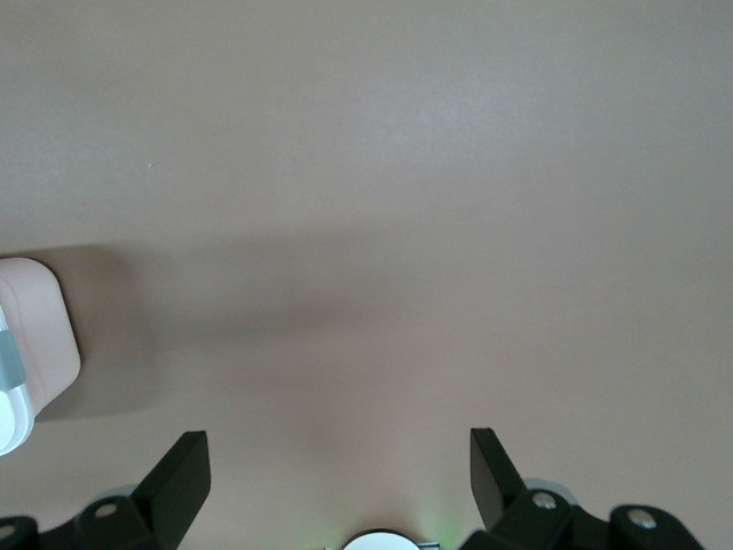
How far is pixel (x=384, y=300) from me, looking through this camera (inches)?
23.9

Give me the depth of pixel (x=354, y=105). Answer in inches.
21.6

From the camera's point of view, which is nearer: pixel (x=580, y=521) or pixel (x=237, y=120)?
pixel (x=580, y=521)

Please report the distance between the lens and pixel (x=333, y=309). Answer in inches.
24.1

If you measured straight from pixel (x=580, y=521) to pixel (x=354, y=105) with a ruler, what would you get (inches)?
20.7

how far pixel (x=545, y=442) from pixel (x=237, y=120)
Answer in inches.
24.6

